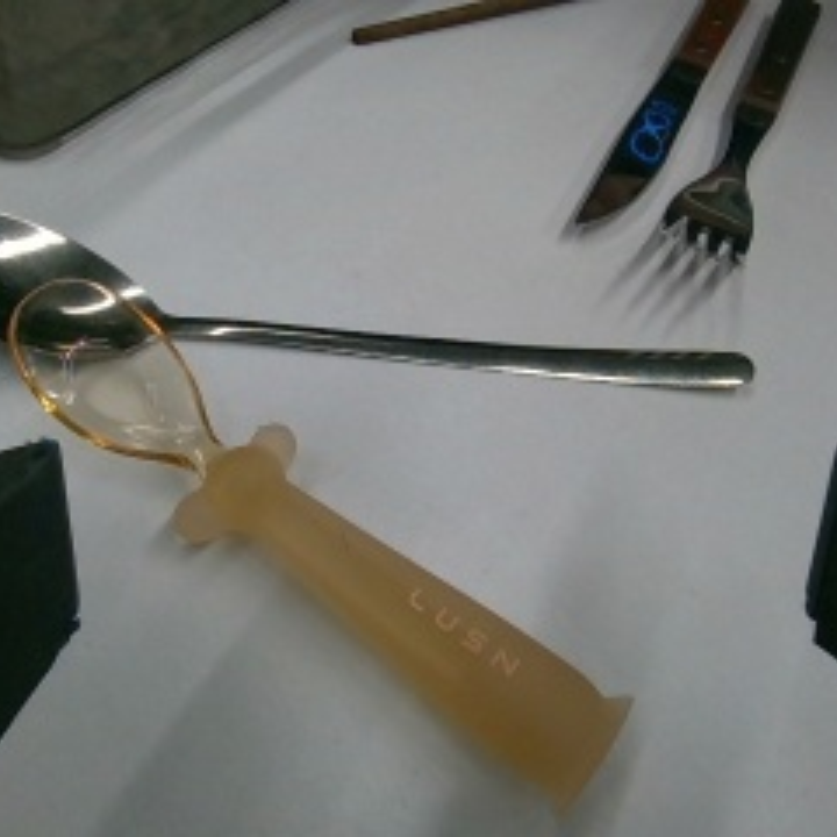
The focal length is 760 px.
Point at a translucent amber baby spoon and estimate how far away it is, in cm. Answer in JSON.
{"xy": [113, 385], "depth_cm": 15.6}
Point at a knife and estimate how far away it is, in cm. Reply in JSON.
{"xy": [643, 148], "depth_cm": 23.0}
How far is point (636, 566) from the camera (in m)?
0.15
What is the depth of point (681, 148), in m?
0.24
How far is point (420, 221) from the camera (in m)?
0.20
